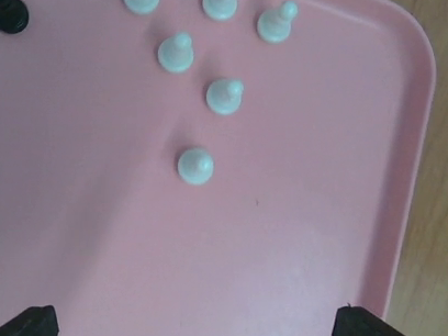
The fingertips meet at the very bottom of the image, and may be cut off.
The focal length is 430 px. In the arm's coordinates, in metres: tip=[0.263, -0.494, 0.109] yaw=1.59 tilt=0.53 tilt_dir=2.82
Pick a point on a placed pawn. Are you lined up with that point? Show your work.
Placed pawn: pixel (221, 3)
Going straight down, the gripper lands at: (155, 272)
Offset right in the picture ≈ 0.027 m
Offset up in the picture ≈ 0.117 m
Picture right, in the arm's axes = (cos(yaw), sin(yaw)) = (cos(1.59), sin(1.59)) = (-0.019, 1.000)
Picture up, in the arm's axes = (-sin(yaw), cos(yaw)) = (-1.000, -0.019)
Move = offset right × picture right + offset up × picture up = 0.027 × (-0.019, 1.000) + 0.117 × (-1.000, -0.019) = (-0.118, 0.025) m
New position = tip + move = (0.263, -0.494) + (-0.118, 0.025) = (0.145, -0.469) m
Distance to move = √((-0.118)² + 0.025²) = 0.121 m
Lined up (within 0.02 m)? 0.121 ≥ 0.02, so no
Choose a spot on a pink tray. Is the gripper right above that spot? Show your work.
Pink tray: pixel (40, 193)
Going straight down, the gripper lands at: (155, 272)
Offset right in the picture ≈ -0.049 m
Offset up in the picture ≈ 0.033 m
Picture right, in the arm's axes = (cos(yaw), sin(yaw)) = (cos(1.59), sin(1.59)) = (-0.019, 1.000)
Picture up, in the arm's axes = (-sin(yaw), cos(yaw)) = (-1.000, -0.019)
Move = offset right × picture right + offset up × picture up = -0.049 × (-0.019, 1.000) + 0.033 × (-1.000, -0.019) = (-0.032, -0.050) m
New position = tip + move = (0.263, -0.494) + (-0.032, -0.050) = (0.231, -0.544) m
Distance to move = √((-0.032)² + (-0.050)²) = 0.059 m
Lined up (within 0.02 m)? 0.059 ≥ 0.02, so no
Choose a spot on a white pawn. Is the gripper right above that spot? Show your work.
White pawn: pixel (275, 22)
Going straight down, the gripper lands at: (155, 272)
Offset right in the picture ≈ 0.051 m
Offset up in the picture ≈ 0.110 m
Picture right, in the arm's axes = (cos(yaw), sin(yaw)) = (cos(1.59), sin(1.59)) = (-0.019, 1.000)
Picture up, in the arm's axes = (-sin(yaw), cos(yaw)) = (-1.000, -0.019)
Move = offset right × picture right + offset up × picture up = 0.051 × (-0.019, 1.000) + 0.110 × (-1.000, -0.019) = (-0.111, 0.049) m
New position = tip + move = (0.263, -0.494) + (-0.111, 0.049) = (0.152, -0.445) m
Distance to move = √((-0.111)² + 0.049²) = 0.121 m
Lined up (within 0.02 m)? 0.121 ≥ 0.02, so no
